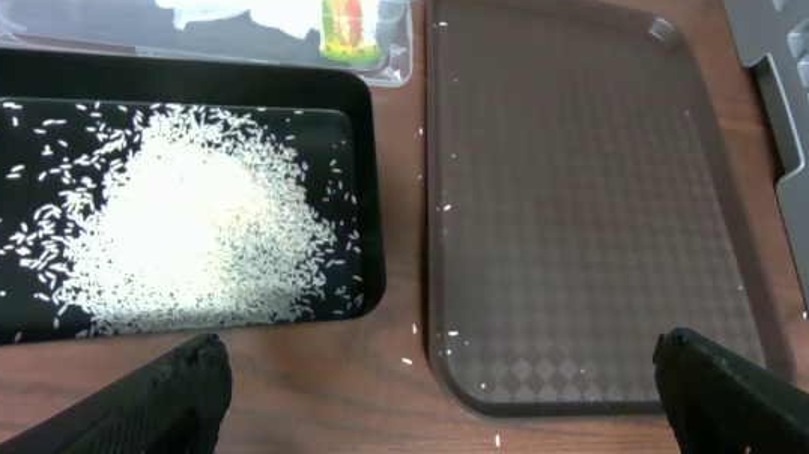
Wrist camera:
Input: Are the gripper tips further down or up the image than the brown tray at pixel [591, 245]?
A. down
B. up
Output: A.
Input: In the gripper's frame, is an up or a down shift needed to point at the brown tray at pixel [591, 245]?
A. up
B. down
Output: B.
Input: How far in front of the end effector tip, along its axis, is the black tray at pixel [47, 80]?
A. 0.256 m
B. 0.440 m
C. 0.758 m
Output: A.
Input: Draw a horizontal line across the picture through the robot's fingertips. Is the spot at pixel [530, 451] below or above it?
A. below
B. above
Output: A.
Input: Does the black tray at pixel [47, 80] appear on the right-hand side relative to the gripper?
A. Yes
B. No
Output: B.
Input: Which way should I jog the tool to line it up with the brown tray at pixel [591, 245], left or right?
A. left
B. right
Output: B.
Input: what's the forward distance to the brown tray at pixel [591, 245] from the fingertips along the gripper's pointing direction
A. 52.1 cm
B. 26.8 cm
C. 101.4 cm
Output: B.
